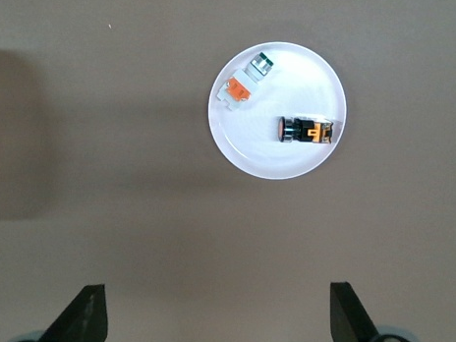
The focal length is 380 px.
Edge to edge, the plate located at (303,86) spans 0.186 m.
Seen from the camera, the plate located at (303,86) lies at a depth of 0.517 m.
